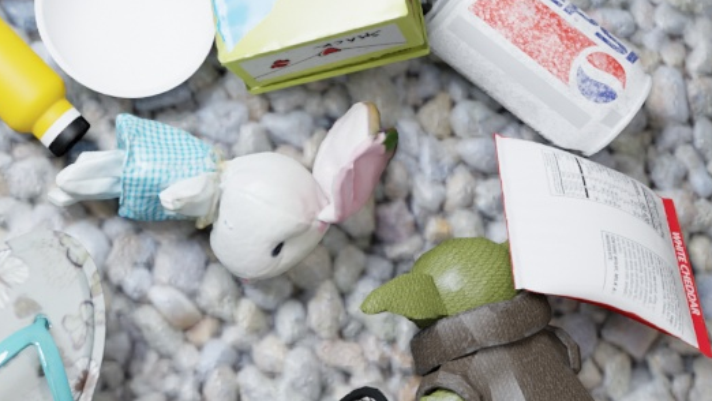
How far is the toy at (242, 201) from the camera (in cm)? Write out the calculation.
Opposite edges: (50, 195), (382, 175)
Real span ≈ 19.7 cm
Span in pixels = √((382 − 50)² + (195 − 175)²) = 333 px
Focal length ≈ 1250 px
Depth = focal length × real span ÷ span in pixels = 1250 × 19.7 ÷ 333 = 73.9 cm
